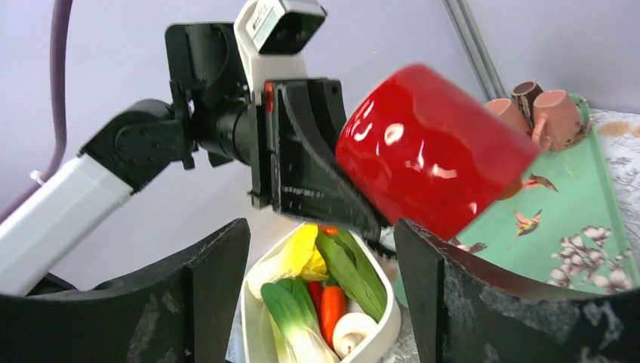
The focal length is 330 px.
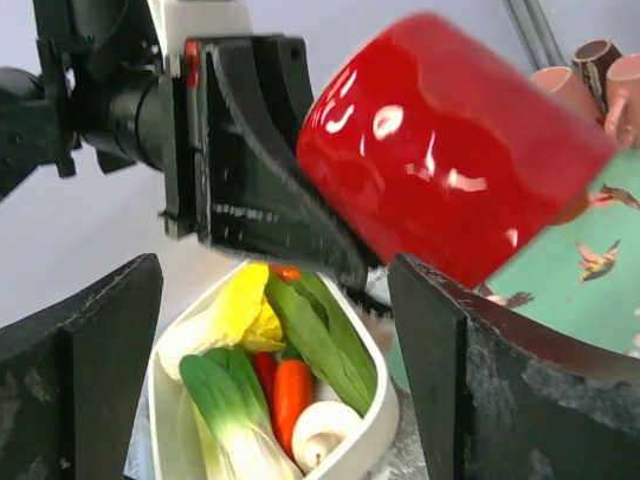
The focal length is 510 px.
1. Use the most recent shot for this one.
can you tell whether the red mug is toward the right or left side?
right
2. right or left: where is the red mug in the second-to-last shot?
right
